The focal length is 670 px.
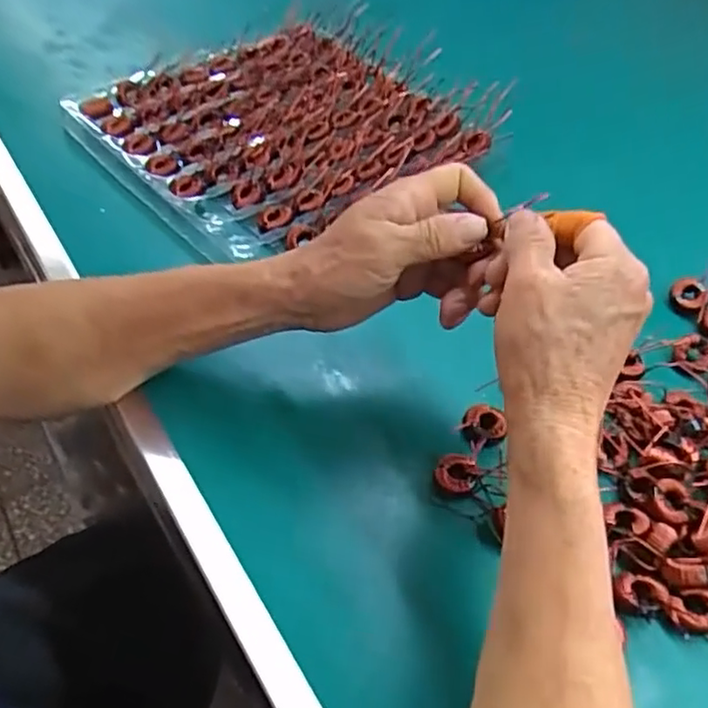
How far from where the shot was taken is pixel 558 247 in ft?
1.105

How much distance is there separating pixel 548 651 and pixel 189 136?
1.509 ft

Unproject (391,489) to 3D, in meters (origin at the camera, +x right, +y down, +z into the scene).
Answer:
(0.022, 0.081, 0.401)

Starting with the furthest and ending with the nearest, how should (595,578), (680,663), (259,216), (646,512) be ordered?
(259,216), (646,512), (680,663), (595,578)

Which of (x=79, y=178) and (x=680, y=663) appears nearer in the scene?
(x=680, y=663)

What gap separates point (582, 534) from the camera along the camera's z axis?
0.273m

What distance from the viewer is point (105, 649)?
463 mm

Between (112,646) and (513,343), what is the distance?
0.357 m

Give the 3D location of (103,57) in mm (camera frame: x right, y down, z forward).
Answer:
(-243, -288, 647)

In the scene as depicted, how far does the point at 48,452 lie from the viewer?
1.134m

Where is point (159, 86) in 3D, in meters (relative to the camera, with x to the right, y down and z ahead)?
(-0.172, -0.237, 0.591)

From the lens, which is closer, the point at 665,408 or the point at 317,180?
the point at 665,408

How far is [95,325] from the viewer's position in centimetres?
37.5

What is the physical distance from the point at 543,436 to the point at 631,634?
146 millimetres

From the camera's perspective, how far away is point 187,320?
37.5 centimetres

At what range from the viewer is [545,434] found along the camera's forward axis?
0.288 m

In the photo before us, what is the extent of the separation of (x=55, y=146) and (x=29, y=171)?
30 mm

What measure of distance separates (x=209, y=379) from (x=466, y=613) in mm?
213

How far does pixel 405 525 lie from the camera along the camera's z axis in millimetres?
388

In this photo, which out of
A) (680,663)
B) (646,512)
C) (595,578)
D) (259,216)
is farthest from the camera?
(259,216)

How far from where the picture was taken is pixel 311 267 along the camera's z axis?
0.352 m

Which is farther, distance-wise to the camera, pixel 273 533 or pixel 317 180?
pixel 317 180

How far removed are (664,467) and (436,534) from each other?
0.140 m
